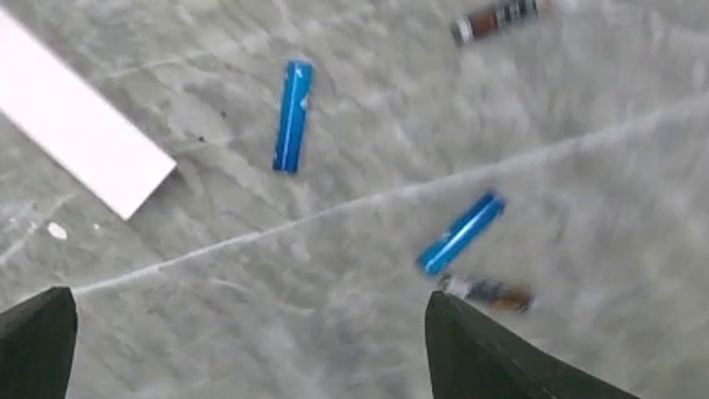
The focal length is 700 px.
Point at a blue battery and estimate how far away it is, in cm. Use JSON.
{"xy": [484, 212], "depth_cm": 28.6}
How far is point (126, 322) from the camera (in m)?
0.286
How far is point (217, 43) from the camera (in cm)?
27.2
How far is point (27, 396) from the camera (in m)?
0.121
